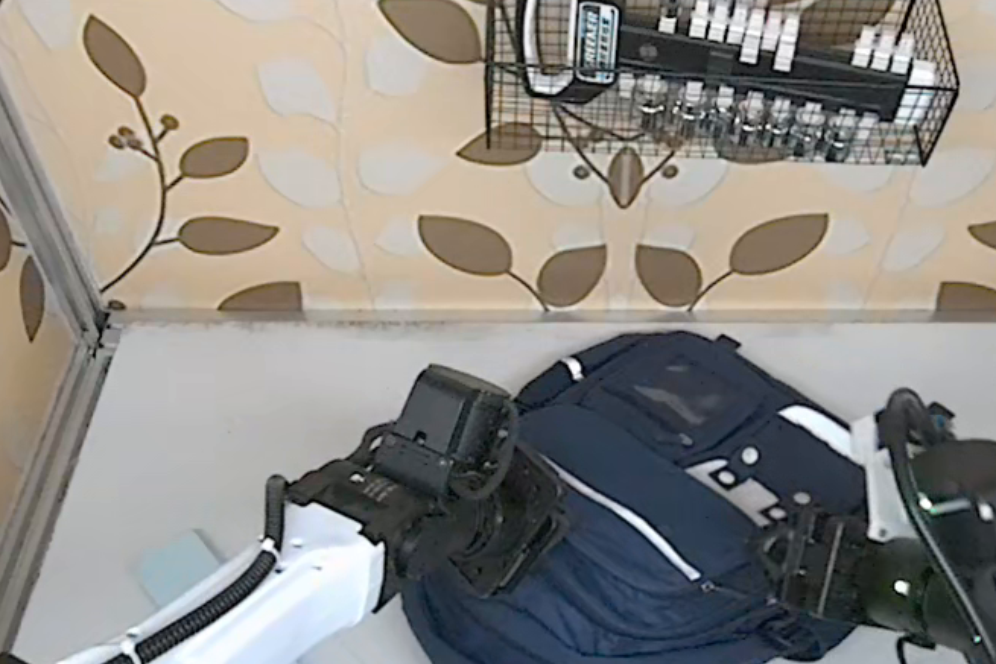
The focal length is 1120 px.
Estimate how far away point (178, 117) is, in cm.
108.5
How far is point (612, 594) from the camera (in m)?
0.843
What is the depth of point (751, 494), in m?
0.987
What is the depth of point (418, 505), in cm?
63.8
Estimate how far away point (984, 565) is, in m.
0.604
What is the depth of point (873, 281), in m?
1.238
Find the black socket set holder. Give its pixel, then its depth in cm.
(577, 35), 87.6 cm
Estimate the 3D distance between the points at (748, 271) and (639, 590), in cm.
51.3
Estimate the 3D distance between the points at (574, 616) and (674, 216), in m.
0.496
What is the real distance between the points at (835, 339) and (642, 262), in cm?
22.8
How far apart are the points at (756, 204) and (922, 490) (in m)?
0.604
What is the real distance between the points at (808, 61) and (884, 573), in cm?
39.9
